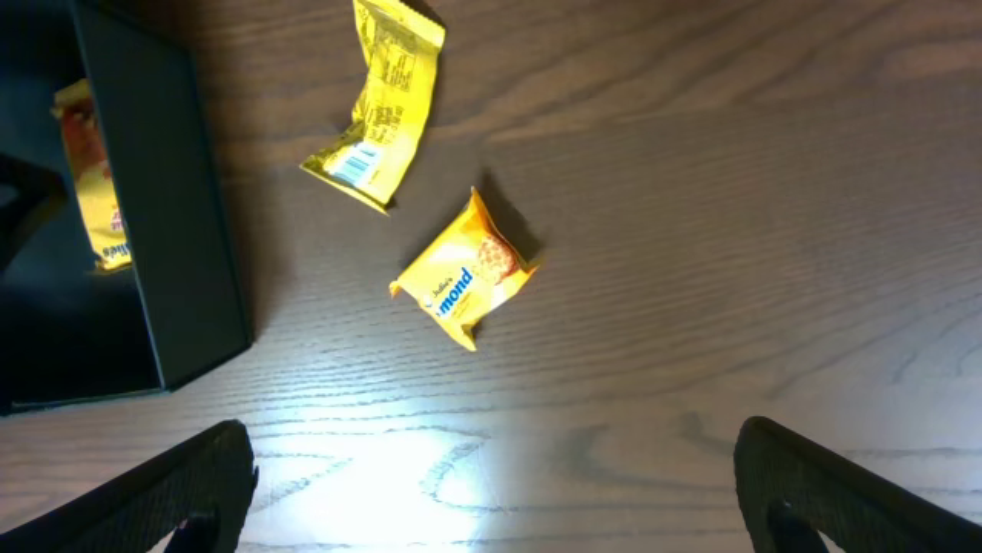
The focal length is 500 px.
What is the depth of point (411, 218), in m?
0.297
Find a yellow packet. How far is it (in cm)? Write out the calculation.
Pixel: (468, 274)
Opposite edges: (434, 243), (502, 302)
Apparent span = √((502 − 434)² + (302 − 243)²) = 90 px
True span ≈ 5.0 cm
Distance from the camera = focal length × true span / apparent span = 500 × 5.0 / 90 = 27.8 cm
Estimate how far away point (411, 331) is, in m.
0.306
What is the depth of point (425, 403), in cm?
31.2
